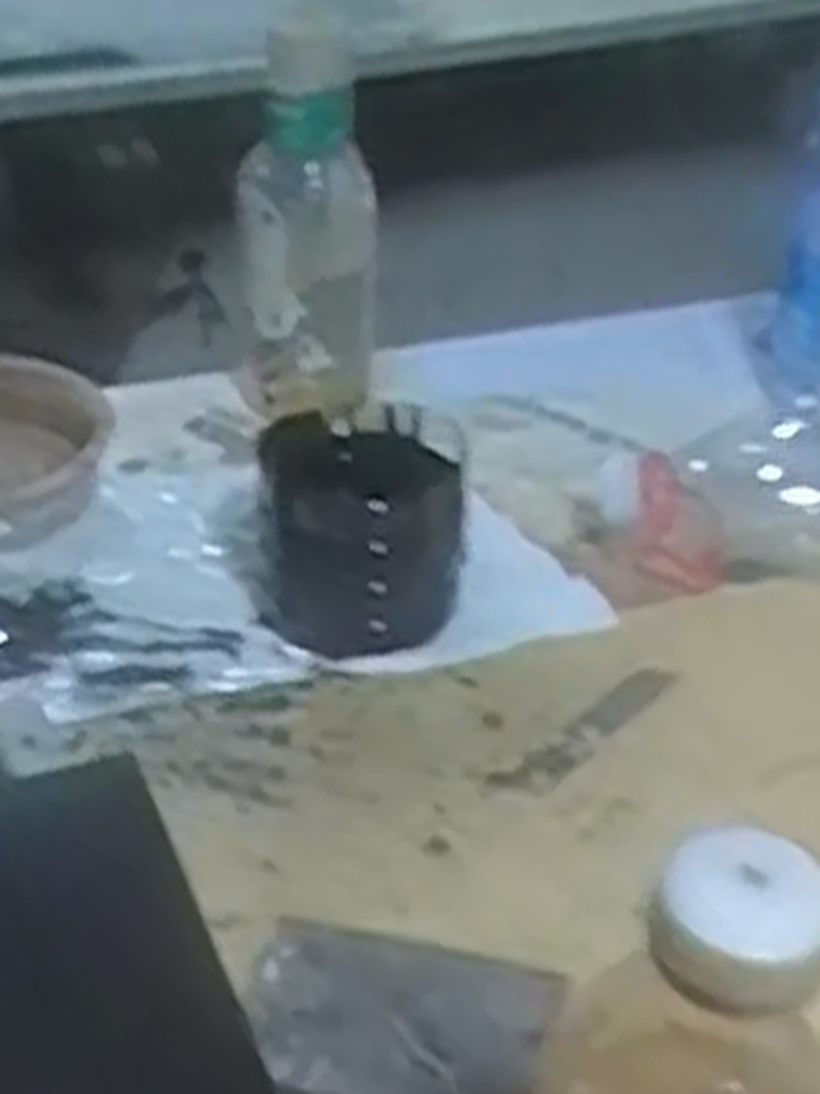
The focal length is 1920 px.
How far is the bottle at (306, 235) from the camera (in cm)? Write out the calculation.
Endpoints: (306, 95), (306, 412)
Actual size ≈ 15.5 cm
Apparent size = 412 - 95 = 317 px
Depth = focal length * actual size / apparent size = 1920 * 15.5 / 317 = 93.9 cm
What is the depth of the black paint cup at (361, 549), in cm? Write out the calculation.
Endpoints: (390, 412), (390, 653)
Actual size ≈ 10.3 cm
Apparent size = 653 - 412 = 241 px
Depth = focal length * actual size / apparent size = 1920 * 10.3 / 241 = 82.1 cm
